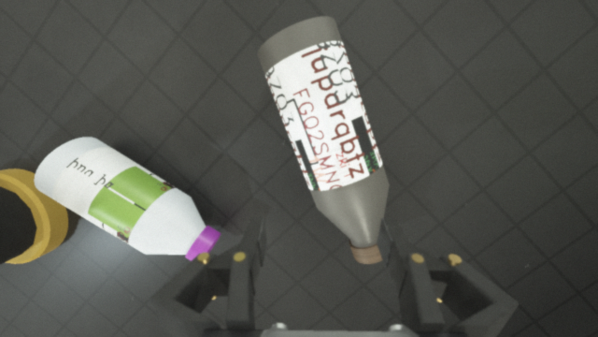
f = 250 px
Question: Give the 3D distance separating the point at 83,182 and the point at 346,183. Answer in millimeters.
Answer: 186

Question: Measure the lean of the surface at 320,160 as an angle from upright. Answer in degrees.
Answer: 64

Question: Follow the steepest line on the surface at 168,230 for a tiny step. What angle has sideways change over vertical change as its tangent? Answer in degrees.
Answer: 52

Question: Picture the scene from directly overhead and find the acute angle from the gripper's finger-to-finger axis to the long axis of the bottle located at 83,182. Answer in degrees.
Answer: 33

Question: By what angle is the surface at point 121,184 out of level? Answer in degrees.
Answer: 49

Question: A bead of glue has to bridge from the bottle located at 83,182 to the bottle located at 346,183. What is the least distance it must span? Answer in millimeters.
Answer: 86

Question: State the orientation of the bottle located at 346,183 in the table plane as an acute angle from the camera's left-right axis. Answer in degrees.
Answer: 69

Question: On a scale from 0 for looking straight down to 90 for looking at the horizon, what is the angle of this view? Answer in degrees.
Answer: 12

